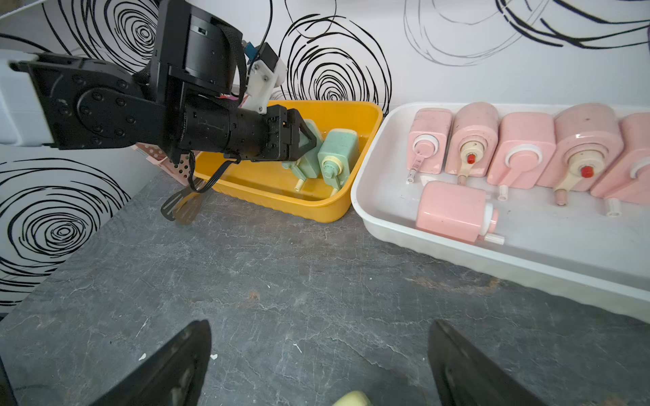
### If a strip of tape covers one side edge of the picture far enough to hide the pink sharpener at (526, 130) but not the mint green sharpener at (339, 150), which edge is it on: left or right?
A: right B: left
A

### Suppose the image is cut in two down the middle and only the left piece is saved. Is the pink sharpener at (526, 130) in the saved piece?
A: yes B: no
B

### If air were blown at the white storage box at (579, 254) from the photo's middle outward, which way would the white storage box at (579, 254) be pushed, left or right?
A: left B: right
B

